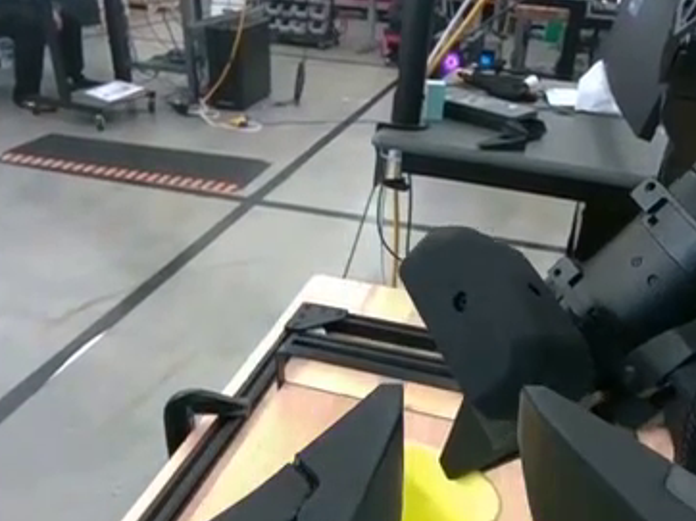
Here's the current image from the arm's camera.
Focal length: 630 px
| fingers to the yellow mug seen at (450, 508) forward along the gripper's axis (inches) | 4.8 |
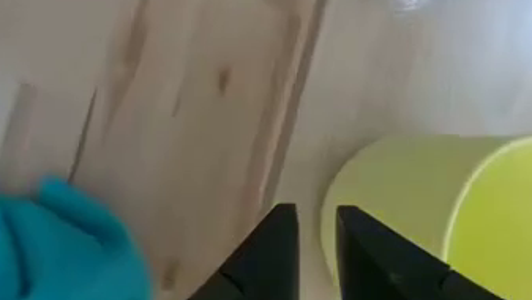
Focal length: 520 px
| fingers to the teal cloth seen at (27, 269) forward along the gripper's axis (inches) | 5.9 |
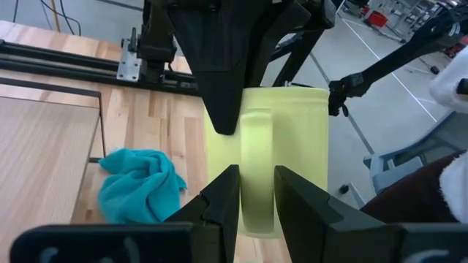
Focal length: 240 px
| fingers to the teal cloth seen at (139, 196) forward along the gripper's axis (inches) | 9.1 |
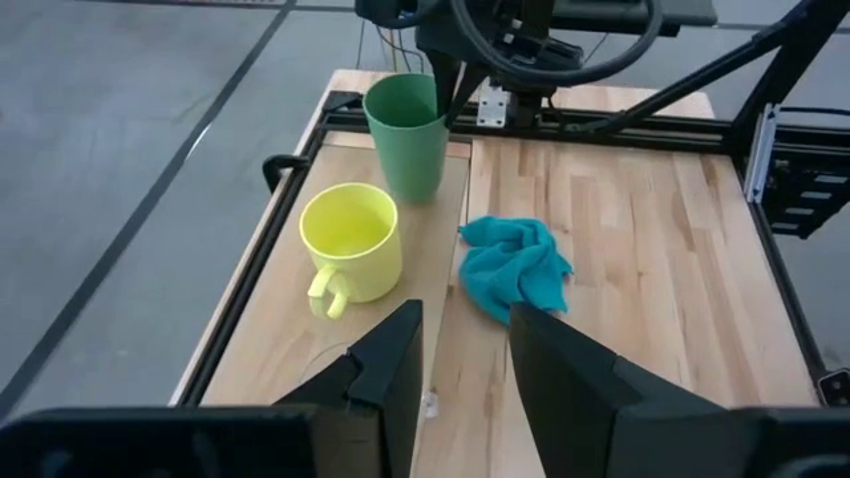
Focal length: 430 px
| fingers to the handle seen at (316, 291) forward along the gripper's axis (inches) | 8.6 |
